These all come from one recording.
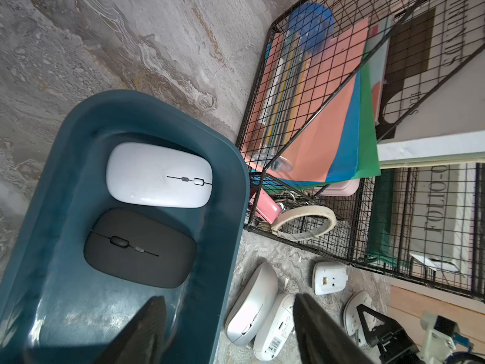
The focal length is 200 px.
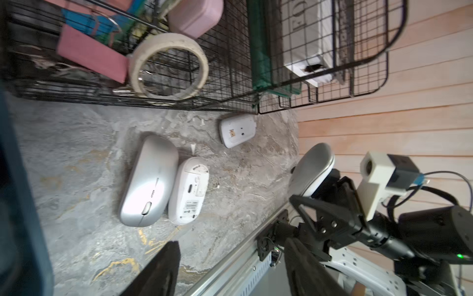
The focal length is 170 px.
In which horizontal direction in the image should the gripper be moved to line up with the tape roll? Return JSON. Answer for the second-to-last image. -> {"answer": "right"}
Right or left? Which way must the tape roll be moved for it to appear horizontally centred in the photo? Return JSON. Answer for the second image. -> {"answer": "right"}
